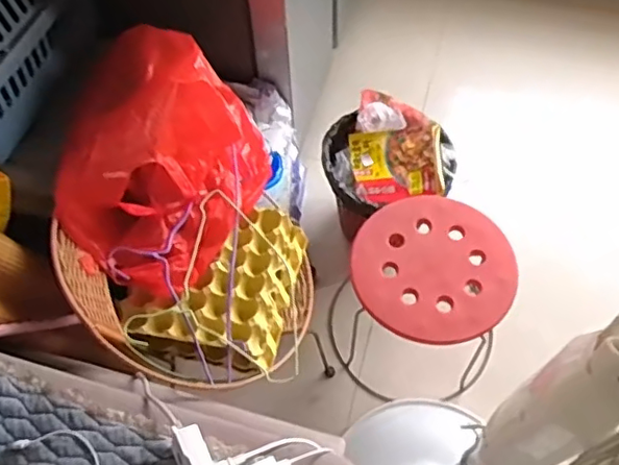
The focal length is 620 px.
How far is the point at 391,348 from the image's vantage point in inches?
55.70

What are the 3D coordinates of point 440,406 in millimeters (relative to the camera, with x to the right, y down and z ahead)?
(277, 367, 1319)

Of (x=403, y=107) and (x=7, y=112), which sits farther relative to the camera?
(x=403, y=107)

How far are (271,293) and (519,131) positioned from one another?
52.66 inches

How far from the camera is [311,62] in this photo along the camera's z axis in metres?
1.853

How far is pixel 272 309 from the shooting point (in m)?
1.130

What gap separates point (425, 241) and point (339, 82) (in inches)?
32.52

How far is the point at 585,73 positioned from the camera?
2194 millimetres

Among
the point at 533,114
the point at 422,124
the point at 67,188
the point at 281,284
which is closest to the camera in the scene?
the point at 67,188

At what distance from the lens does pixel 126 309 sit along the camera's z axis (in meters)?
1.124

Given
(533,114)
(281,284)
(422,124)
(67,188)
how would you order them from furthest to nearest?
(533,114), (422,124), (281,284), (67,188)

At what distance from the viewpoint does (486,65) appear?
2.173 metres

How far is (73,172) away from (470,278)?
73.9cm

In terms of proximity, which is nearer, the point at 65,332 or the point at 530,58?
the point at 65,332

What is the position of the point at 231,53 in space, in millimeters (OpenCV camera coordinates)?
(-172, -397, 1384)

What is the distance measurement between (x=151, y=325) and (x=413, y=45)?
1.418 meters

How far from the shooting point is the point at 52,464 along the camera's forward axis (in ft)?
2.593

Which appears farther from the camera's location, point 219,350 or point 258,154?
point 258,154

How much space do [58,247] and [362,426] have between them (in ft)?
2.360

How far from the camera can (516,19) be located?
87.86 inches

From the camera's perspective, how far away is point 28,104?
3.717 ft

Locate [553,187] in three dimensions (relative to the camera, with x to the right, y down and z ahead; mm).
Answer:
(806, -150, 2058)

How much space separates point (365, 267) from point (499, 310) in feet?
0.861
